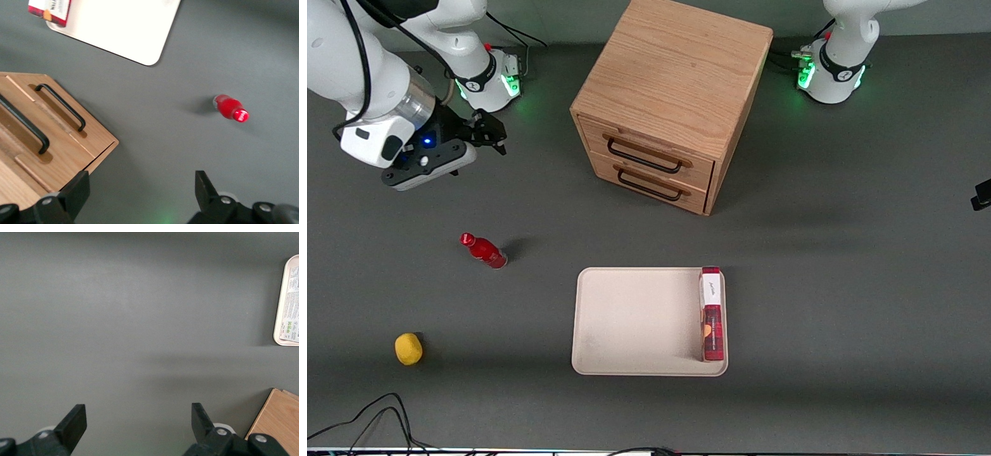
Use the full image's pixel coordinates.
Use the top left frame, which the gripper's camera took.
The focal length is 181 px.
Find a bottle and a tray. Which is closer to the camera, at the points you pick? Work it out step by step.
Bottle: pixel (230, 107), depth ~ 40.9 cm
Tray: pixel (126, 30), depth ~ 54.4 cm
Depths: 40.9 < 54.4
Closer: bottle
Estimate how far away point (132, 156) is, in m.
0.629
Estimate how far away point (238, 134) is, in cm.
56.2
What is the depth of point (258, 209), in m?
0.089
